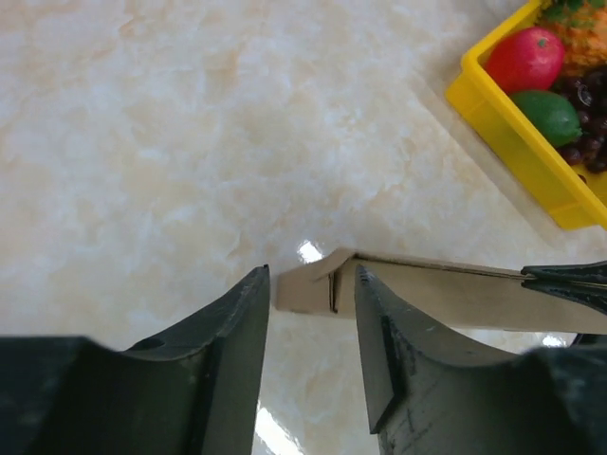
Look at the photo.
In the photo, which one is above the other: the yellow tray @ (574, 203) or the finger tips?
the yellow tray @ (574, 203)
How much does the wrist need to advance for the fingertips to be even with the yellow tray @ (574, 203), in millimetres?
approximately 195 mm
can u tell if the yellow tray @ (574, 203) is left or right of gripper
right
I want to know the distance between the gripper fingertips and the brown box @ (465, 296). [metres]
approximately 0.108 m
